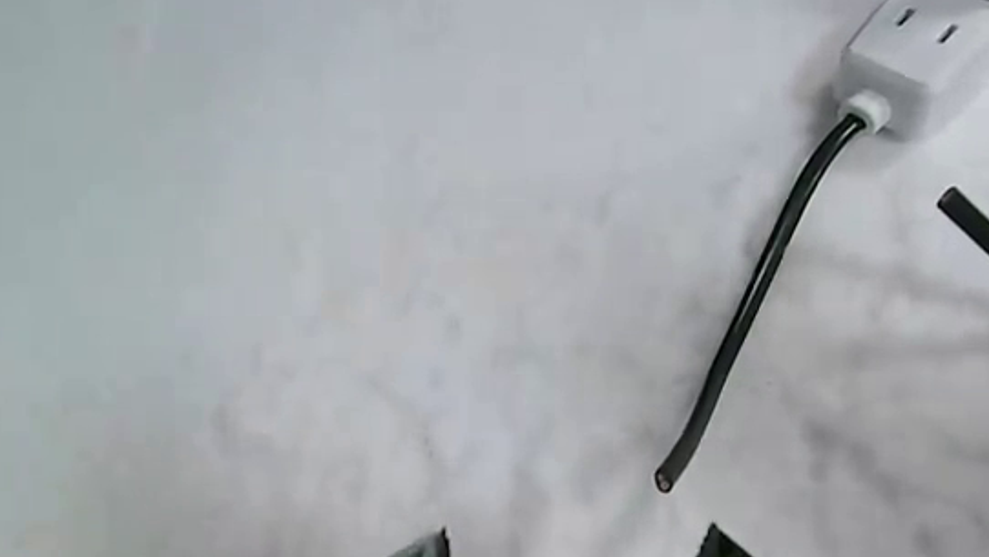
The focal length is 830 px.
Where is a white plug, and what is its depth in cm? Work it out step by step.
Position in the image: (927, 48)
Endpoints: (866, 23), (988, 75)
Size in the image = sqrt((988 - 866)^2 + (75 - 23)^2) = 133 px
True size: about 3.1 cm
Distance from the camera = focal length * true size / size in the image = 830 * 3.1 / 133 = 19.3 cm
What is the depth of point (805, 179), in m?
0.191
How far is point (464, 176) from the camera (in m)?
0.216
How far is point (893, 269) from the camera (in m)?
0.185
